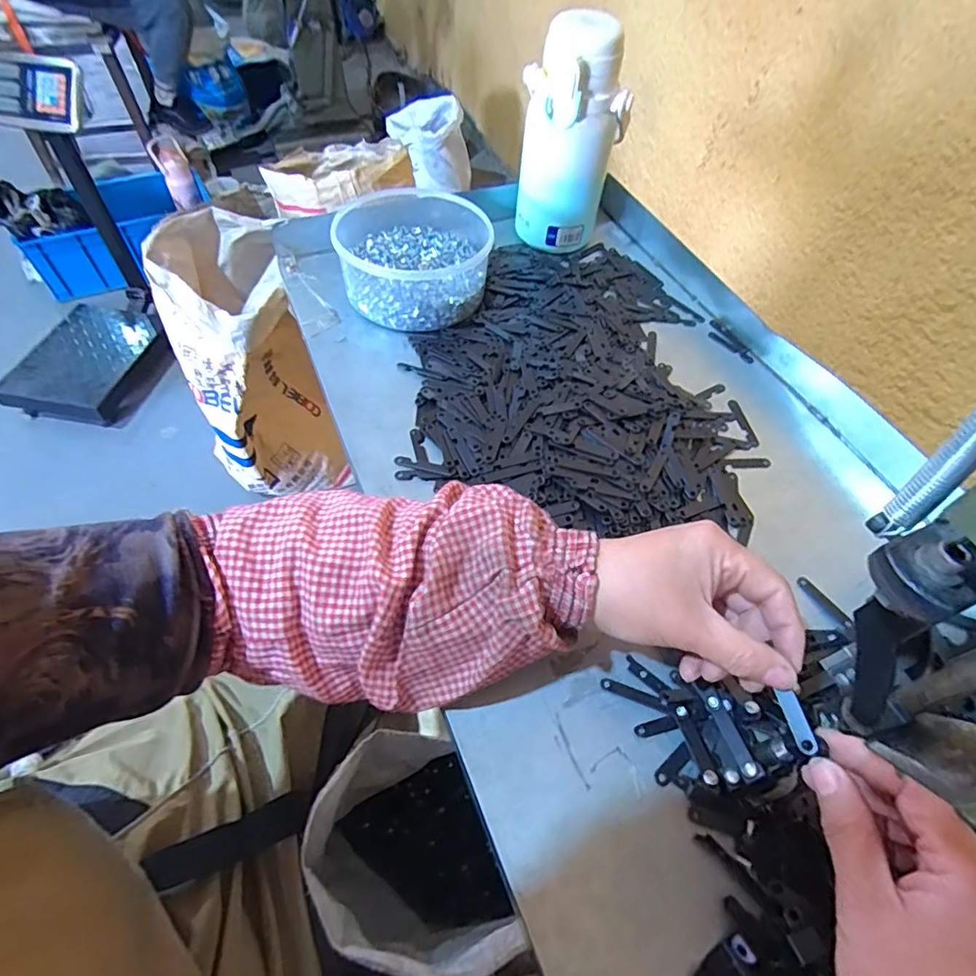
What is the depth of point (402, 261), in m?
0.51
